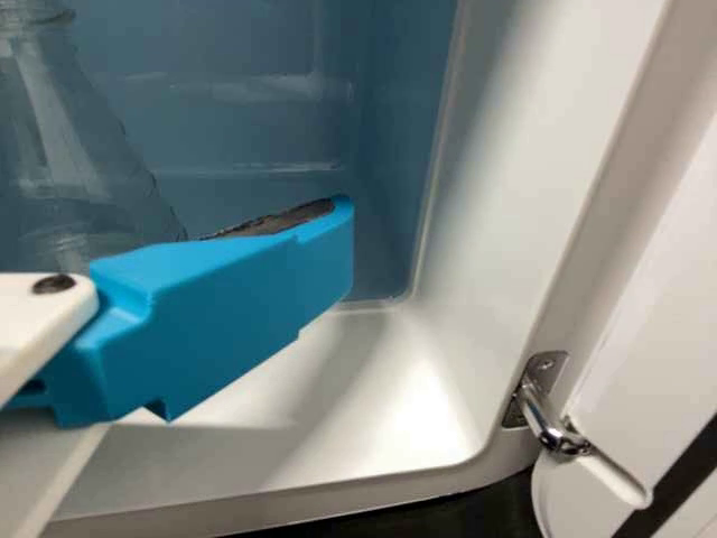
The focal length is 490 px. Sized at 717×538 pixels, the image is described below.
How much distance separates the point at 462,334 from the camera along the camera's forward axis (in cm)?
16.7

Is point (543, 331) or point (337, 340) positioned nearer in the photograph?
point (543, 331)

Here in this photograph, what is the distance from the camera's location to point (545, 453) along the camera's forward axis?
147 millimetres

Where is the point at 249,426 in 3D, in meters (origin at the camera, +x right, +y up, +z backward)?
(-0.036, -0.054, -0.170)

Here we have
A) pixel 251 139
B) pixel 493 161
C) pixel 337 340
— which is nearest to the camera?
pixel 493 161

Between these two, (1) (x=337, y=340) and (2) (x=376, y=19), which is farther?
(2) (x=376, y=19)

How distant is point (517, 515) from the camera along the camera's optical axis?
170 millimetres

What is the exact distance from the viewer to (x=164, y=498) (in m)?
0.15

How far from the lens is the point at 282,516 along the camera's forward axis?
16.4cm

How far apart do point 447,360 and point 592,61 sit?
0.363 feet

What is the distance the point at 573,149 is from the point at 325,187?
0.21m

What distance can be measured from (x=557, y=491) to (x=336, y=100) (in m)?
0.23

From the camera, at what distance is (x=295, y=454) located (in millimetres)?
162

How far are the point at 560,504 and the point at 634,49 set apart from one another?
0.12 m

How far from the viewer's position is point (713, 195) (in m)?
0.09

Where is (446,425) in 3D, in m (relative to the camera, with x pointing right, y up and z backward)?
(0.032, -0.055, -0.172)

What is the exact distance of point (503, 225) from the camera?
0.14 m

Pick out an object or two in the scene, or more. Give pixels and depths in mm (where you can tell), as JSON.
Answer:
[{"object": "door hinge", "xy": [543, 409], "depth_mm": 140}, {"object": "clear glass flask", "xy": [67, 146]}]
